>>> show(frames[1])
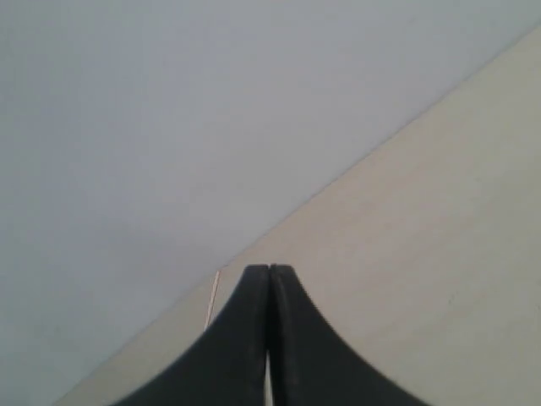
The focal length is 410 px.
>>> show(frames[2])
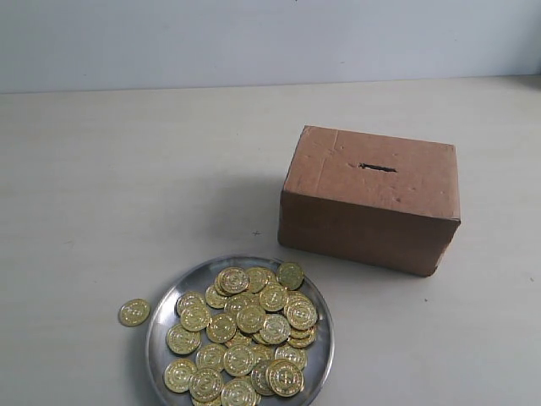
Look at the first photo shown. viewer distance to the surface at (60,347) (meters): 0.869
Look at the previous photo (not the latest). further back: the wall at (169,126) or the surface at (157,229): surface at (157,229)
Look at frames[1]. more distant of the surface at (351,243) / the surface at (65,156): surface at (65,156)
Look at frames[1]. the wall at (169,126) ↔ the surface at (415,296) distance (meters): 0.431
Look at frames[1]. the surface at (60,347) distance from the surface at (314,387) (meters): 0.969
